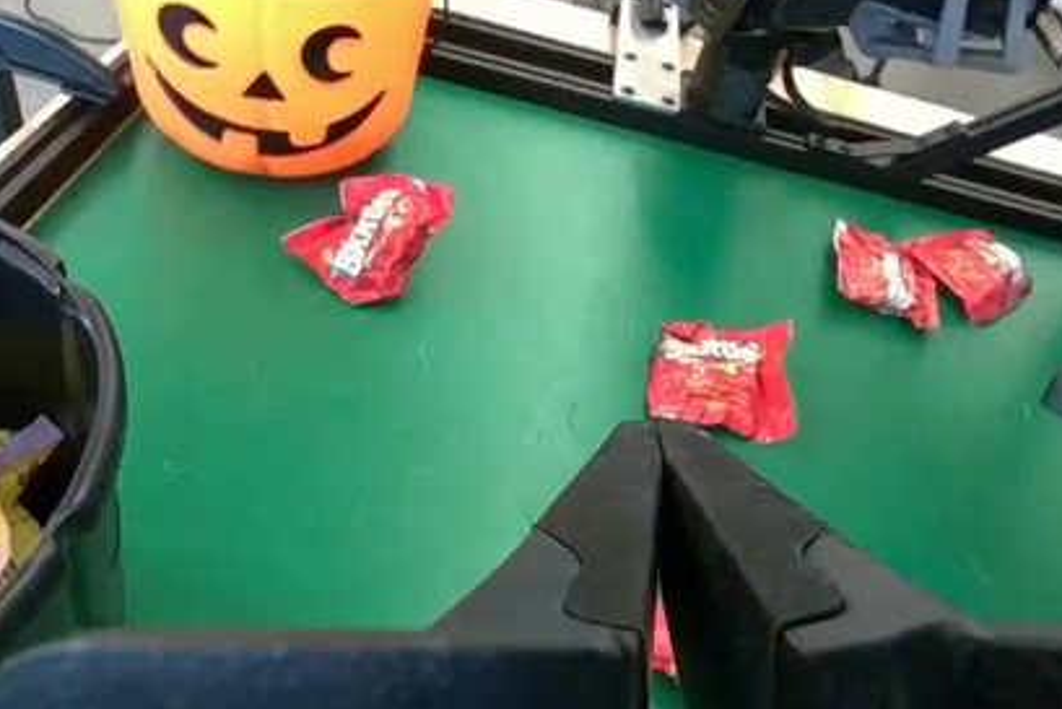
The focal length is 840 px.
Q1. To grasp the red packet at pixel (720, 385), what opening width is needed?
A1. 2.8 inches

